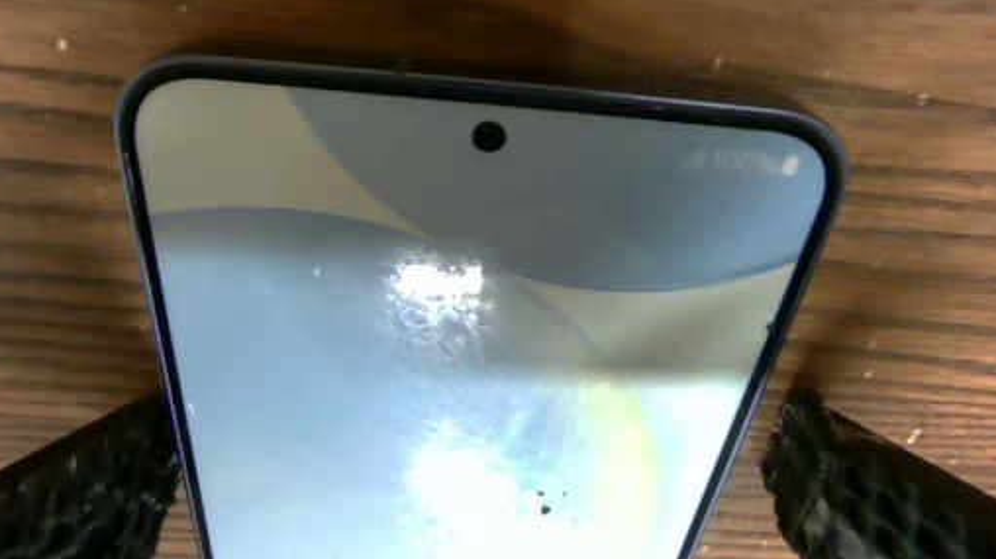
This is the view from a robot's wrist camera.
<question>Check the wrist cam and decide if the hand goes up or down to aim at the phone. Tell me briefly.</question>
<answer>Up, in its own frame.</answer>
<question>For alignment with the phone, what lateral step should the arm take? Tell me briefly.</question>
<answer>Should be 0.1 cm to the right.</answer>
